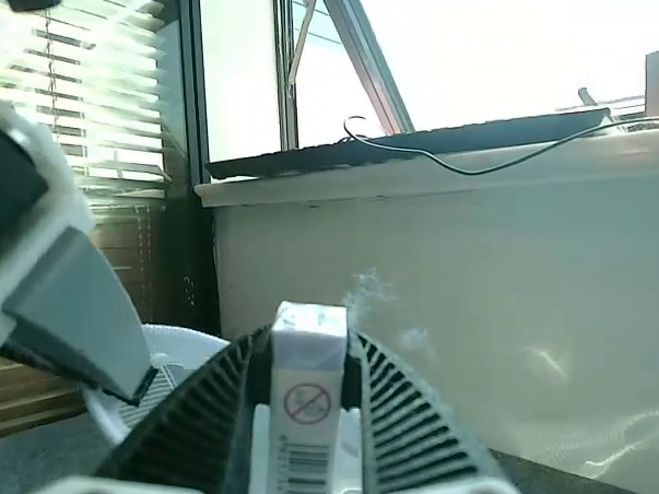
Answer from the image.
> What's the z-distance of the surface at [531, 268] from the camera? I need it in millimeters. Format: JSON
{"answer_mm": 404}
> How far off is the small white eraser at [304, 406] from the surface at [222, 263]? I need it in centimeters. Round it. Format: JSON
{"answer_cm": 62}
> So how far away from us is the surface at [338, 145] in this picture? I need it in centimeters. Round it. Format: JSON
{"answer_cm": 48}
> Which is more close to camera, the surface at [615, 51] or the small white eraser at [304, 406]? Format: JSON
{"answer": "small white eraser at [304, 406]"}
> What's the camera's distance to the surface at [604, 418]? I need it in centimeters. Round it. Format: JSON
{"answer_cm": 38}
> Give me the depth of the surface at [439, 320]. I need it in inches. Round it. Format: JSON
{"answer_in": 19}
